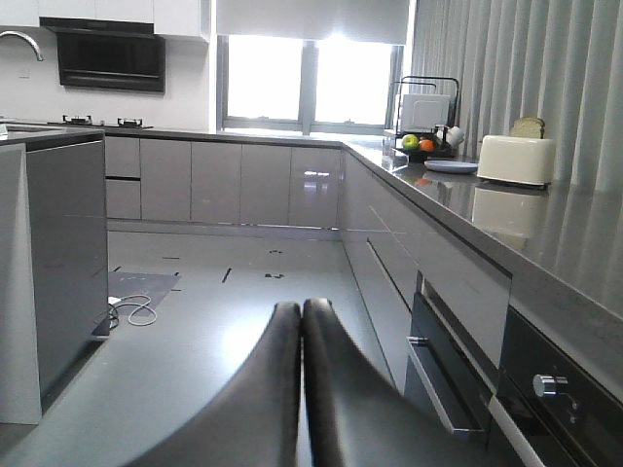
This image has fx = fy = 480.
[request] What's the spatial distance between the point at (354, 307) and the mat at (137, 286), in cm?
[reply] 126.0 cm.
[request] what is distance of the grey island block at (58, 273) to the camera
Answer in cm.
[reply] 169.7 cm.
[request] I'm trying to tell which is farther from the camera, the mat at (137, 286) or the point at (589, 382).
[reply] The mat at (137, 286).
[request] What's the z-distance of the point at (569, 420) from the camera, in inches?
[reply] 21.6 in.
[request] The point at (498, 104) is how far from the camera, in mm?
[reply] 2470 mm.
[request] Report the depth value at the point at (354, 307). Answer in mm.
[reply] 2624 mm.
